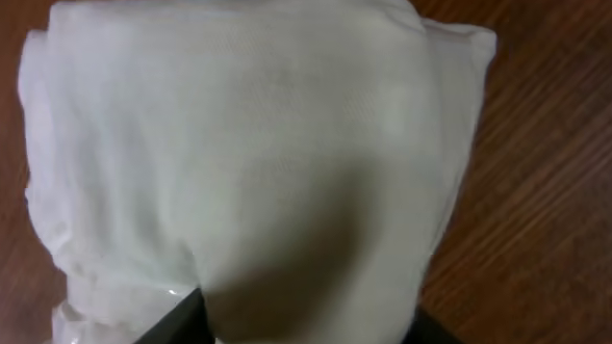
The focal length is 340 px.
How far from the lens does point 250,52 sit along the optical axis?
0.098m

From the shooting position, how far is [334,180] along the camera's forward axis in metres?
0.090

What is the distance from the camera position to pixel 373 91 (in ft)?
0.301

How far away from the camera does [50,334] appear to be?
190 millimetres

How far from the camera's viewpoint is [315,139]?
0.092 meters

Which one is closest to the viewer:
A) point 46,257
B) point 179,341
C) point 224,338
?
point 179,341

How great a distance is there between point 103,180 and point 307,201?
0.088 m

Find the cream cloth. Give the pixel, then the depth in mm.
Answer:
[247,146], 97 mm

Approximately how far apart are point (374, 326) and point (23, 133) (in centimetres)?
22.8

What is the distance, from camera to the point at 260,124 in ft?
0.314

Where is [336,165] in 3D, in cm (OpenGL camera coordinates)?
(0.8, 0.2, -9.1)

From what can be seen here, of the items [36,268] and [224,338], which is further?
[36,268]

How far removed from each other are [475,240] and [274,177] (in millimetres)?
67

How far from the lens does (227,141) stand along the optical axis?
0.100 metres

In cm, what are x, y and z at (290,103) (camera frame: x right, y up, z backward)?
(-0.4, 1.9, -9.4)

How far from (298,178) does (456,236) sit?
0.057 meters

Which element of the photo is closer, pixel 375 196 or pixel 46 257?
pixel 375 196

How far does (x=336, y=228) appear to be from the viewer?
89mm
